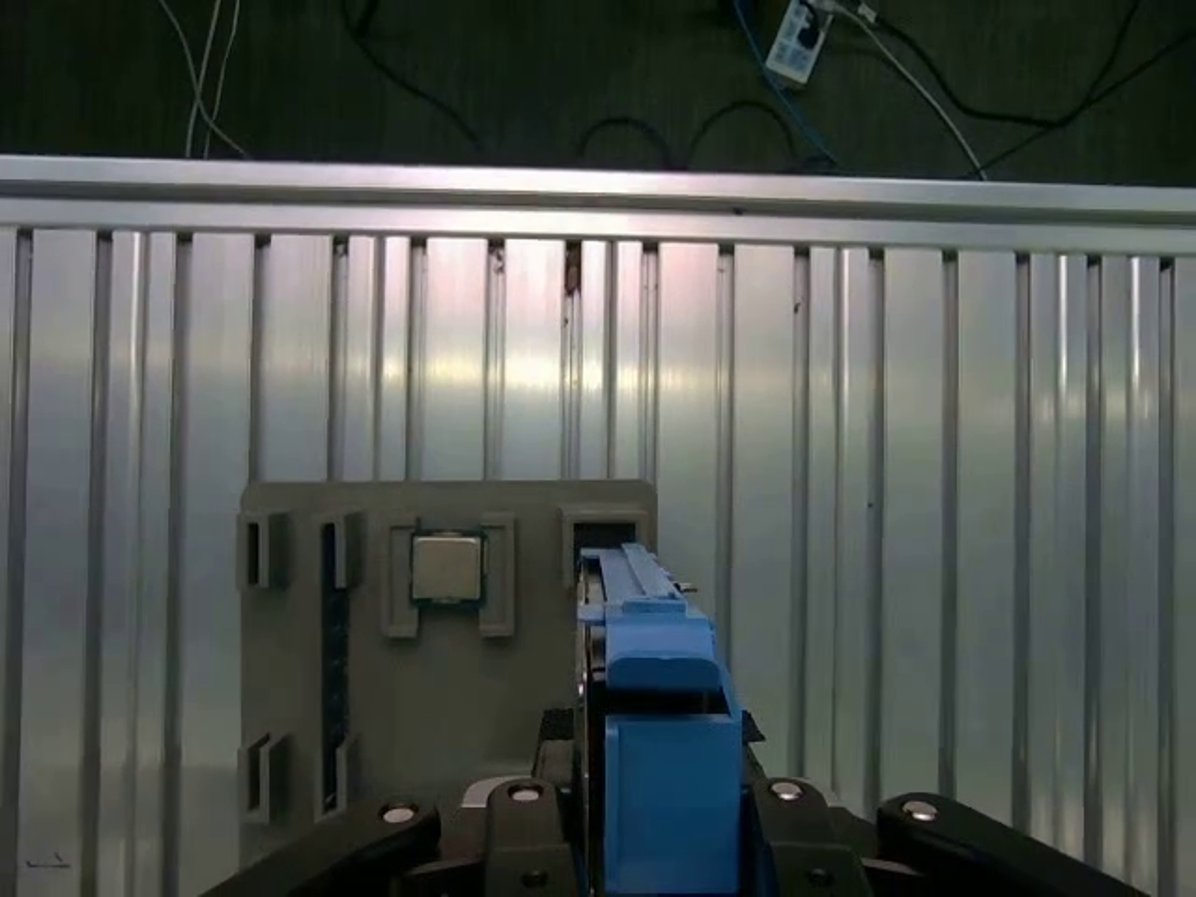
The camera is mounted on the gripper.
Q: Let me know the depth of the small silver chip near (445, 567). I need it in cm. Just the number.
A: 35.8
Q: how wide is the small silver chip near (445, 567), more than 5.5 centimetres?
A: No
